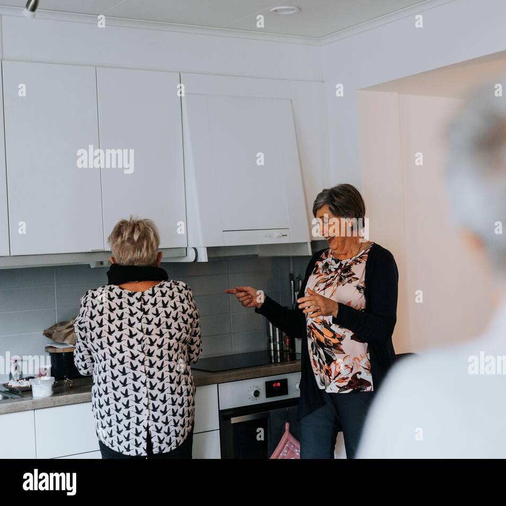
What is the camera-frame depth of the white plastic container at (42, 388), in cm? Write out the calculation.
Opposite edges: (30, 382), (54, 382)
Real size across the view ~ 9.1 cm
Apparent size = 54 - 30 = 24 px
Focal length ~ 660 px
Distance = focal length * real size / apparent size = 660 * 9.1 / 24 = 250.2 cm
